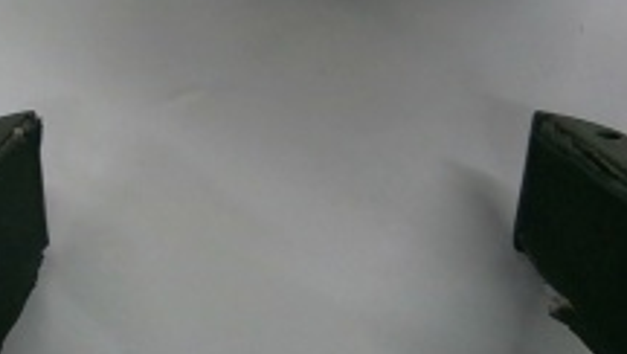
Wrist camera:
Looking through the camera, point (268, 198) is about 0.111 m away.
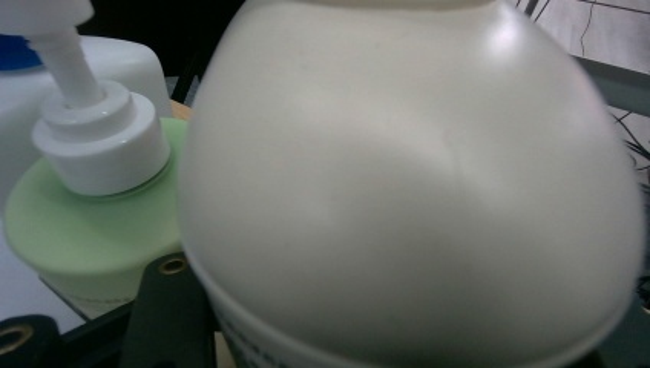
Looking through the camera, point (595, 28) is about 1.971 m away.
